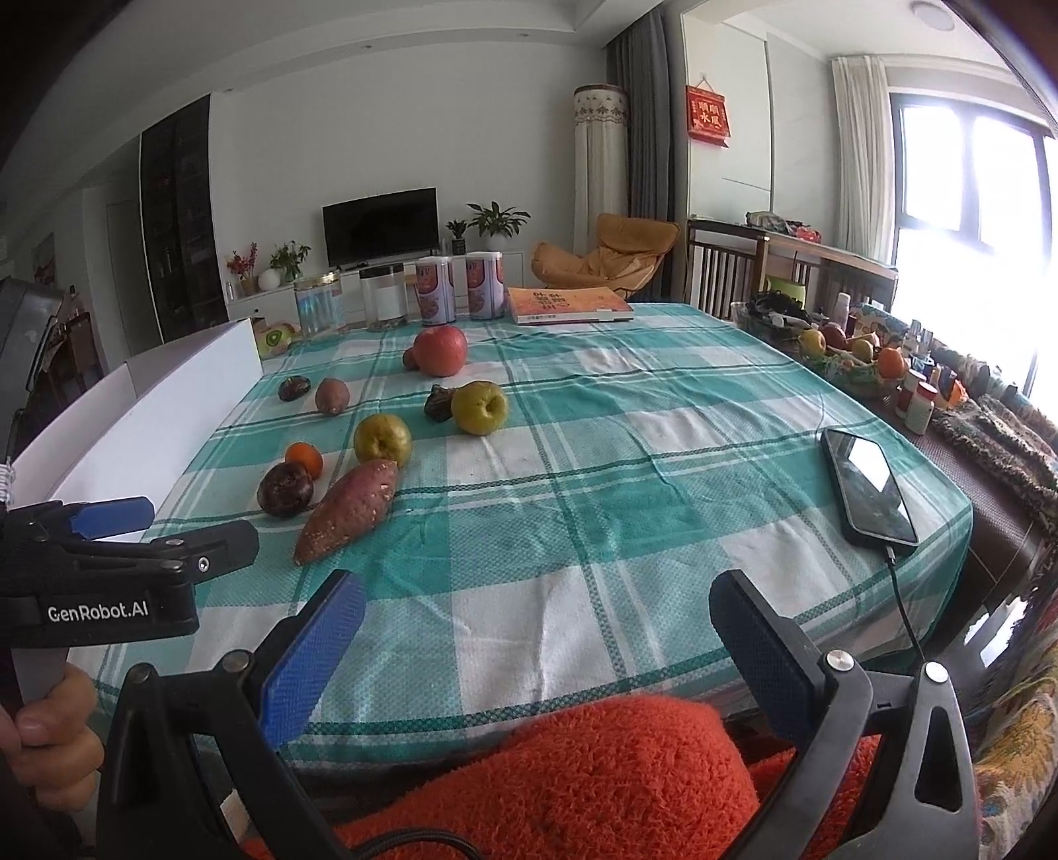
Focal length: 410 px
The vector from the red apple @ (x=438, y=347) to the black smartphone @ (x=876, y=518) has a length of 0.472 m.
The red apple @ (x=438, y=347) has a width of 0.066 m.
